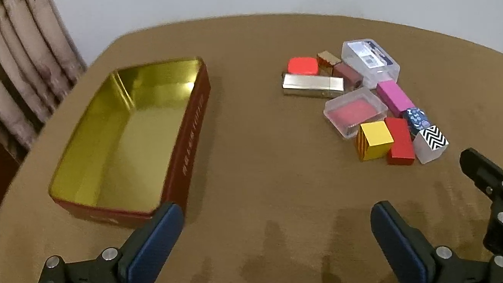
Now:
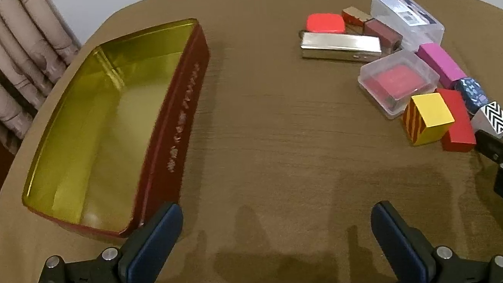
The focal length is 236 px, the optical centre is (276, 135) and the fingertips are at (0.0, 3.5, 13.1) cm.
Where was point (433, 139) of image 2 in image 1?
[378, 156]
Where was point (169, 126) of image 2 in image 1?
[184, 141]
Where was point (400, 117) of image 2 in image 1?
[353, 139]
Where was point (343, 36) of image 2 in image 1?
[315, 77]
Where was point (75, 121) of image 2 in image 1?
[92, 133]
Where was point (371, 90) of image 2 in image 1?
[332, 120]
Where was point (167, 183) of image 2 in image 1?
[180, 184]
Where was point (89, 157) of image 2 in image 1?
[103, 166]
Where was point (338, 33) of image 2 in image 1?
[311, 74]
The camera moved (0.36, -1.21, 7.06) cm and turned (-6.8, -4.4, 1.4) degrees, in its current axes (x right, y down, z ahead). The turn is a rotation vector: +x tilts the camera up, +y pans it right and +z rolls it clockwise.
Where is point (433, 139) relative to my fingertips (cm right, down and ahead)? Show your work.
In image 1: (378, 156)
Lens distortion: too large to triangulate
Depth by eye: about 16.4 cm
Right of the camera: about 12.9 cm
Down from the camera: about 0.3 cm
Offset = (right, down, depth) - fingertips = (12.9, 0.3, 16.4) - (0.0, 3.5, 13.1) = (12.9, -3.2, 3.3) cm
Would closing now pinch that exact spot? no
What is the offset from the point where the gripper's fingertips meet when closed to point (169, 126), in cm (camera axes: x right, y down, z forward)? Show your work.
In image 1: (184, 141)
Lens distortion: small
Without the rotation = (184, 141) rotated by (6.8, 4.4, -1.4) degrees = (204, 115)
Disparity in x = 204 - 169 = 35 px
Pixels from centre = 204 - 276 = -72 px
Depth = (focal length * move right - pixels from centre * move ahead) / disparity = (236 * 0.36 - (-72) * 7.06) / 35 = (84.96 - (-508.32)) / 35 = 593.28 / 35 = 17.0 cm
Right of the camera: about -8.3 cm
Down from the camera: about -0.7 cm
Offset = (right, down, depth) - fingertips = (-8.3, -0.7, 17.0) - (0.0, 3.5, 13.1) = (-8.3, -4.2, 3.9) cm
Would closing now pinch that exact spot? no
